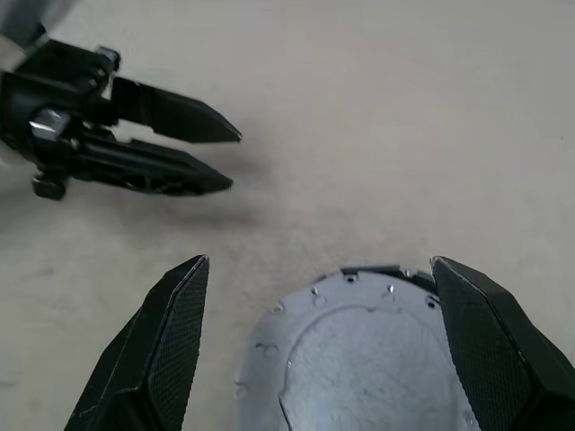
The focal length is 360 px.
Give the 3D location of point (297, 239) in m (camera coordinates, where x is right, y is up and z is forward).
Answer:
(0.009, -0.012, 0.191)

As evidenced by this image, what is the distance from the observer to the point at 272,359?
0.12m

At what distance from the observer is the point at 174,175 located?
0.16m

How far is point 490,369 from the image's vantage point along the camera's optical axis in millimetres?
73

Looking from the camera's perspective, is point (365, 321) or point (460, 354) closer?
point (460, 354)

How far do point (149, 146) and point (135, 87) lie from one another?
0.05 m

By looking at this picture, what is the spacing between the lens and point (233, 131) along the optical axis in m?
0.20

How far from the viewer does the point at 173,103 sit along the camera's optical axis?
0.20 metres

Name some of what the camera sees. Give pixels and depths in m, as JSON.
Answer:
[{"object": "grey notched lid", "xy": [358, 360], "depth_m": 0.115}]

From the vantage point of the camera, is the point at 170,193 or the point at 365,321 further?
the point at 170,193

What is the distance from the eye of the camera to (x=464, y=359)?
0.08 metres

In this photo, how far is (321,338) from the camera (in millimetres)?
120

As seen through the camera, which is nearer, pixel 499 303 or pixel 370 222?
pixel 499 303

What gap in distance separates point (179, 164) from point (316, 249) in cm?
8.0

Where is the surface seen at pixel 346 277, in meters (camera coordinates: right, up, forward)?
(0.025, -0.023, 0.135)

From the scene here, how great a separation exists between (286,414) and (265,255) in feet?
0.28

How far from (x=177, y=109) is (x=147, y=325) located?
15.5cm

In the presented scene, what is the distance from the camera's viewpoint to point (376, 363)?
0.376ft
